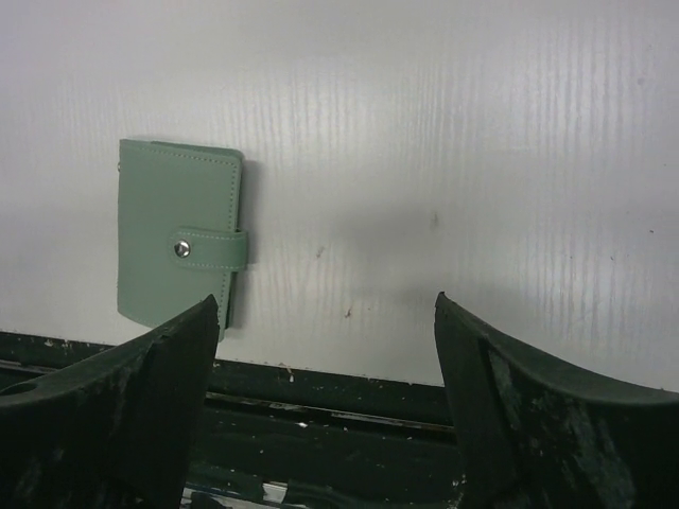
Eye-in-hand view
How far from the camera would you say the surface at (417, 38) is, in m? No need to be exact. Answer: 0.19 meters
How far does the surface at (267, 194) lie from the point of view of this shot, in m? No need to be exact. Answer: 0.23 meters
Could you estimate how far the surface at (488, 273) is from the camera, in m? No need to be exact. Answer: 0.20 meters
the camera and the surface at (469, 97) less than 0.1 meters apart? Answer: No
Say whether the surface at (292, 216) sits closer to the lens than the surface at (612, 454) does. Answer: No
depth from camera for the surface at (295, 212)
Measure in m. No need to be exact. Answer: 0.22 meters
